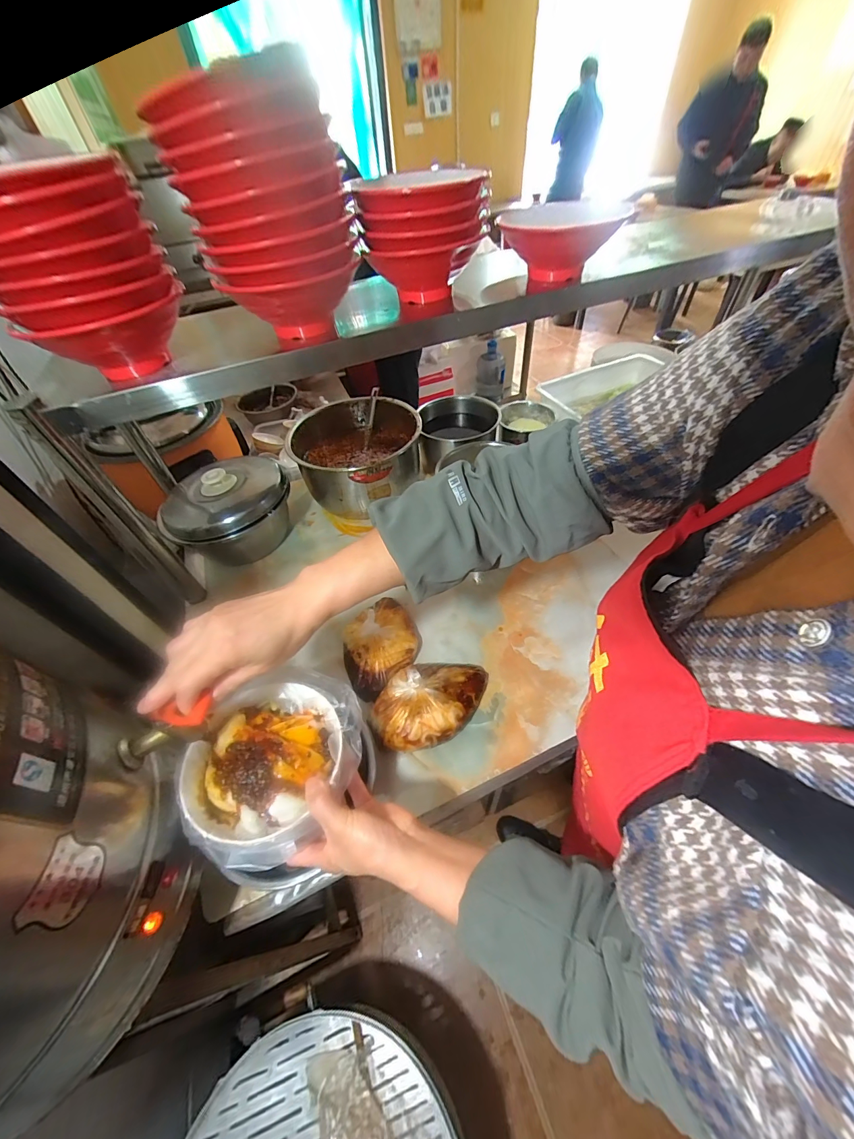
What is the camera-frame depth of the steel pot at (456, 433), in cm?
93.2
